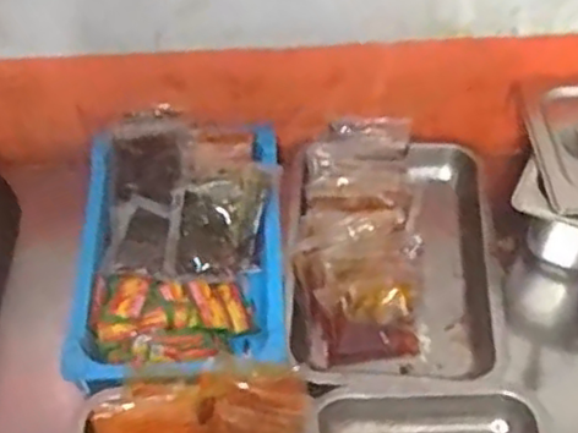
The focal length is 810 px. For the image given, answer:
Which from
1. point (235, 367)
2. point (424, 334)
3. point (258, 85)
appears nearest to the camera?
point (235, 367)

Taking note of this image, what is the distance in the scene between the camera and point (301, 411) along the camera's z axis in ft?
2.200

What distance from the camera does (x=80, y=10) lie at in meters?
0.783

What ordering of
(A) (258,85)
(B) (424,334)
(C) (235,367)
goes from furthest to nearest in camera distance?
(A) (258,85) → (B) (424,334) → (C) (235,367)

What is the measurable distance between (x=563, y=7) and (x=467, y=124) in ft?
0.516

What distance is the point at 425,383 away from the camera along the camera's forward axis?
726 millimetres

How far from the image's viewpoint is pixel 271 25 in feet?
2.657

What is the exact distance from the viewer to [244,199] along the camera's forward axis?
2.715 ft

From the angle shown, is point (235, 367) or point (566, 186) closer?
point (235, 367)

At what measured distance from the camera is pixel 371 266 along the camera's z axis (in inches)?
30.39

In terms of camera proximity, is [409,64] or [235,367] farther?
[409,64]

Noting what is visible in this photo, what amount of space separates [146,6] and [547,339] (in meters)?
0.544

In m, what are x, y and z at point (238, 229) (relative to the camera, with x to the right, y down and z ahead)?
(-0.052, 0.013, 0.825)

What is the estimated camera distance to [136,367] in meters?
0.711

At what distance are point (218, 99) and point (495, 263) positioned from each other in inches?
13.18

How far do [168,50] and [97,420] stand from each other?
37.8cm

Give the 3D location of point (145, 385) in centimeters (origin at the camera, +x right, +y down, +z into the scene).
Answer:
(-12.4, 14.6, 69.2)

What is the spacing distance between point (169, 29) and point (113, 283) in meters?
0.259

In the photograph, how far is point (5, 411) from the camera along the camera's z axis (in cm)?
99.3

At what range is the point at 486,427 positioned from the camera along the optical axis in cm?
71.4

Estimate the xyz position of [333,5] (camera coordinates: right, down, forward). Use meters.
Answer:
(0.043, -0.205, 0.796)

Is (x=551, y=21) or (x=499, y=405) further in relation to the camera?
(x=551, y=21)

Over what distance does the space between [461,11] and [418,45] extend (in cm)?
5.4
